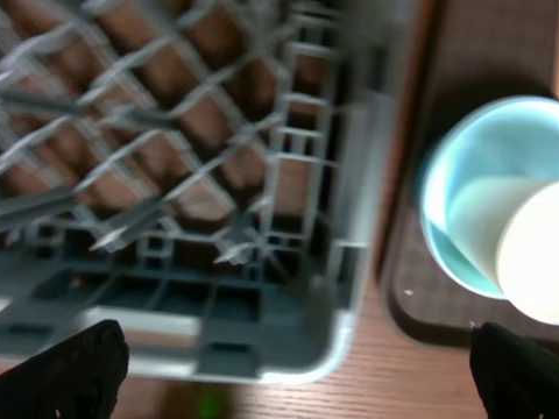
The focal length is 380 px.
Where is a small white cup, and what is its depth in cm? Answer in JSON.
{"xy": [552, 234], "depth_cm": 18.0}
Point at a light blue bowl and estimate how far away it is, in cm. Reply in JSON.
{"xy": [526, 137], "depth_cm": 24.1}
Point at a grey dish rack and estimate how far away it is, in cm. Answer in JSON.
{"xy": [228, 292], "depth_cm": 25.2}
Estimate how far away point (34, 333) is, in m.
0.17
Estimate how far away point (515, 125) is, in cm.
23.2
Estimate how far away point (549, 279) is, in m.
0.19
